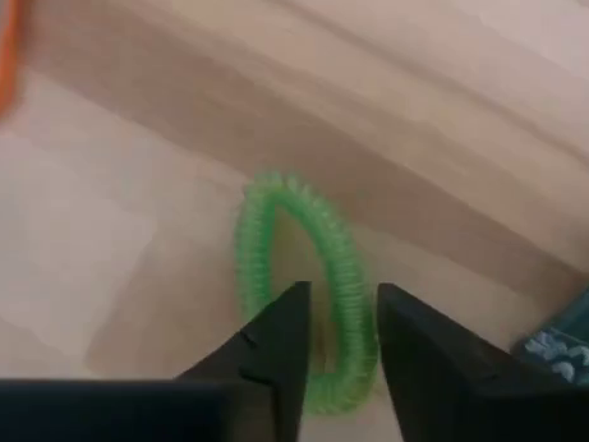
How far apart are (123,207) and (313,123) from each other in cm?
5.7

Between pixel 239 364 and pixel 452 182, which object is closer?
pixel 239 364

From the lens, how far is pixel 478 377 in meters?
0.059

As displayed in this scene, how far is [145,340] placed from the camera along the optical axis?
4.55 inches

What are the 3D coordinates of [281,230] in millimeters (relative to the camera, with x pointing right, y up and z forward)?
(-3, -3, 113)

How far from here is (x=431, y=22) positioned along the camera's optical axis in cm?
11.3

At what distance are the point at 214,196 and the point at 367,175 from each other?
0.139ft

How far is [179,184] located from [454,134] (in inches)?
3.02

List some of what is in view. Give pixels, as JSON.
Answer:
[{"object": "green coiled band", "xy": [252, 265]}]

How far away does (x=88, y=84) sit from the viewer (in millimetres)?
117

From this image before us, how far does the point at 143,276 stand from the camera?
11.6 centimetres

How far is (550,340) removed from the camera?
101 mm

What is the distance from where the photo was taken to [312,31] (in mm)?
114

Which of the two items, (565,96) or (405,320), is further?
(565,96)

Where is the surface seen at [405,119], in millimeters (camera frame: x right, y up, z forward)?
(30, 28, 113)

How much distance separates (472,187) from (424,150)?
0.016 m

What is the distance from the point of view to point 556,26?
11.1 centimetres
